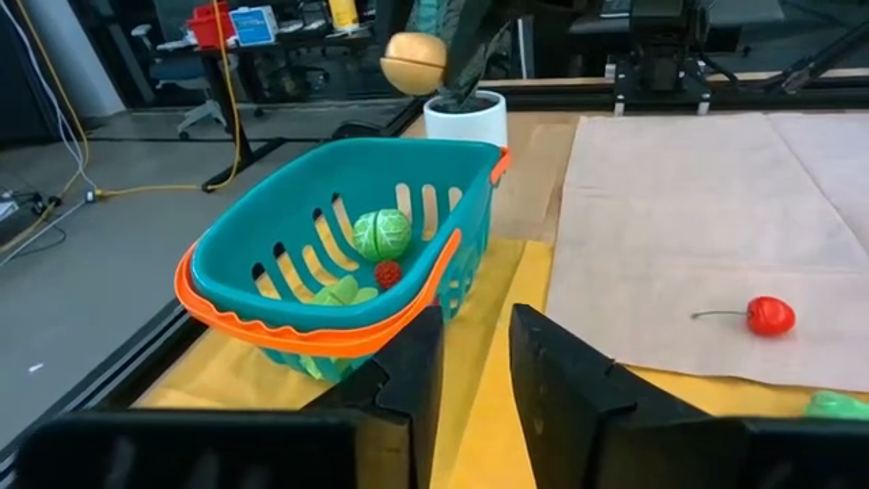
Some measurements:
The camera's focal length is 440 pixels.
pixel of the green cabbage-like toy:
(383,232)
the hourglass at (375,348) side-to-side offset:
Not in the image
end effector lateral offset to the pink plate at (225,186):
Not visible
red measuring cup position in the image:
Not in the image
